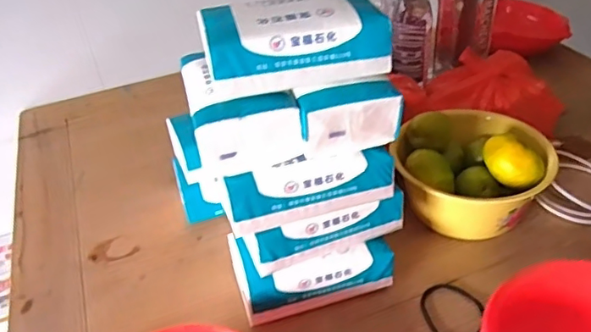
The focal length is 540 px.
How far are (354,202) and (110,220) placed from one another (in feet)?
1.202

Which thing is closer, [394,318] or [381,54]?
[381,54]

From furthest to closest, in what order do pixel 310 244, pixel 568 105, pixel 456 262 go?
pixel 568 105, pixel 456 262, pixel 310 244

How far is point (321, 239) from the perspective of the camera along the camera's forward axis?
1.766ft

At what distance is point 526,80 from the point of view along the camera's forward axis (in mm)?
782

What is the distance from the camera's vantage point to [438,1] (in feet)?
2.816

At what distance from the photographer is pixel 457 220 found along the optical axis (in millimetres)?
608

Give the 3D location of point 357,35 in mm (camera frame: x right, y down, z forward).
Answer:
(53, -110, 459)

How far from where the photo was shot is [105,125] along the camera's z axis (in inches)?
36.20

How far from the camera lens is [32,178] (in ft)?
2.689

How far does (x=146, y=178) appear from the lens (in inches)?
30.85

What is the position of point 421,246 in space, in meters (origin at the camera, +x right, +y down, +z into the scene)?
(0.146, 0.093, 0.630)

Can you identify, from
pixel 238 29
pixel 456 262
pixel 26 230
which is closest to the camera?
pixel 238 29

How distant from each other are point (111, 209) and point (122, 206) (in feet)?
0.048

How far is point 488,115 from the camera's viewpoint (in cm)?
66.8

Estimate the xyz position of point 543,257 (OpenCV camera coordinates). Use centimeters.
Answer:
(28.7, 10.6, 63.0)

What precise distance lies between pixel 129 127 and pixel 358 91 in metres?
0.536

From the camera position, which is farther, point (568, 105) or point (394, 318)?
point (568, 105)

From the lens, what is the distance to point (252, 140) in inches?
18.63

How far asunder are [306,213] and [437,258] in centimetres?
19.9

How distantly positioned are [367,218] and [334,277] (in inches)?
2.69

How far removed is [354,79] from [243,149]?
11.6cm

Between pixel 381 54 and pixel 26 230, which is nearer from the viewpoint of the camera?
pixel 381 54
